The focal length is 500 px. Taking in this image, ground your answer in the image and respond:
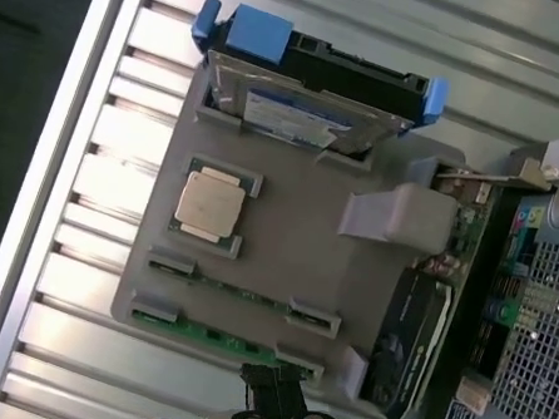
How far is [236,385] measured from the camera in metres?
0.375

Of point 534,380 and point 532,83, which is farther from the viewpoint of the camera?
point 532,83

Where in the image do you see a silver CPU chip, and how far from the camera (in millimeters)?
[213, 200], 353 millimeters

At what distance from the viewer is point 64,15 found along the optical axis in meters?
1.190

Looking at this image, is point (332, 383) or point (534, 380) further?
point (332, 383)

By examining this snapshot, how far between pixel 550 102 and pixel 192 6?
11.52 inches

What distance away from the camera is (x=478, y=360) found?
0.360m

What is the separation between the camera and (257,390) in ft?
0.447

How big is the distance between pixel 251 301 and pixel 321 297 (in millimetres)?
52

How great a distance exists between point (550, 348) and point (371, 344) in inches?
4.75

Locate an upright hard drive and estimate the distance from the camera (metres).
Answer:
[313,99], 0.239 metres

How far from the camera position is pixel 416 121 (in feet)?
0.755

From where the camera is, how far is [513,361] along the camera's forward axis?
324 mm

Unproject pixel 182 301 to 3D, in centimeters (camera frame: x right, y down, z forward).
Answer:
(-7.2, 6.8, 36.4)

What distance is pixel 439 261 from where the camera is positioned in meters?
0.325

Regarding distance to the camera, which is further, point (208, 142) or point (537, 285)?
point (208, 142)

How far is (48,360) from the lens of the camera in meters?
0.364

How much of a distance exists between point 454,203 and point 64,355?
0.298m

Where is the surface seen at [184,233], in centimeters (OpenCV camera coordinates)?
(-6.9, 1.8, 35.4)
